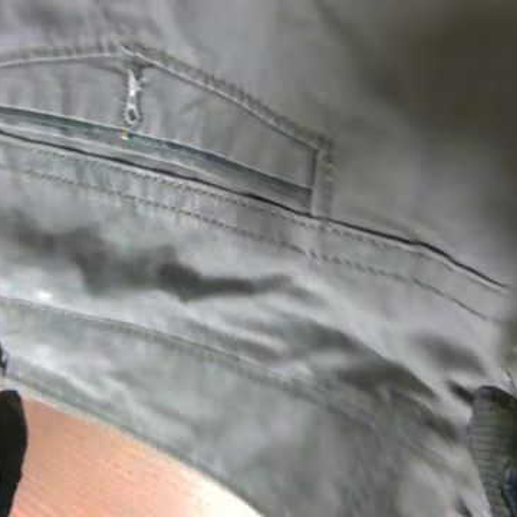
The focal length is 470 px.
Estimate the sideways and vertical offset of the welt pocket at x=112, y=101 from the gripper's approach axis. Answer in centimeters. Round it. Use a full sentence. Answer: The alignment correction needed for the welt pocket at x=112, y=101 in the gripper's own frame is 4 cm left and 5 cm up.
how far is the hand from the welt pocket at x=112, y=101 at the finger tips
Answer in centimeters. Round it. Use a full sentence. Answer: The distance separating the welt pocket at x=112, y=101 from the fingertips is 11 cm.
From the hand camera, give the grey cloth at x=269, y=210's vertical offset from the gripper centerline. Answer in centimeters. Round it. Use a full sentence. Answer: The end-effector-frame vertical offset from the gripper line to the grey cloth at x=269, y=210 comes out to 2 cm up.
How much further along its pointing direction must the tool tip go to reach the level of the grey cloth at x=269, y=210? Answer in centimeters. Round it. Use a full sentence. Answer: In the gripper's forward direction, the gap from the tips to the grey cloth at x=269, y=210 measures 7 cm.
